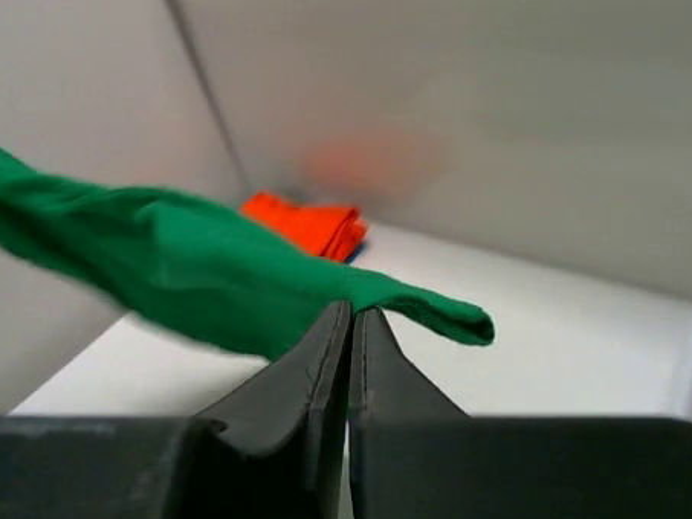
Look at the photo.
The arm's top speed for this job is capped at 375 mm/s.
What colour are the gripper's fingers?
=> They are dark grey, close to black.
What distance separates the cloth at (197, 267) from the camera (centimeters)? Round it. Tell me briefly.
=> The cloth at (197, 267) sits 22 cm from the camera.
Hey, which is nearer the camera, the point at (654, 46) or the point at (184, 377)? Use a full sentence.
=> Between the point at (184, 377) and the point at (654, 46), the nearer to the camera turns out to be the point at (654, 46).
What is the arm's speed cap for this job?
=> 375 mm/s
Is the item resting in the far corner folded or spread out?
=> It is folded into a small stack.
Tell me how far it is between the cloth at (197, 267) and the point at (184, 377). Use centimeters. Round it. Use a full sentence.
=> Between the cloth at (197, 267) and the point at (184, 377), the distance is 66 cm.
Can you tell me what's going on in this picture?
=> A dark gripper is pinching a green cloth above a white surface, with a folded orange-red cloth lying near the corner of the pale walls behind it.
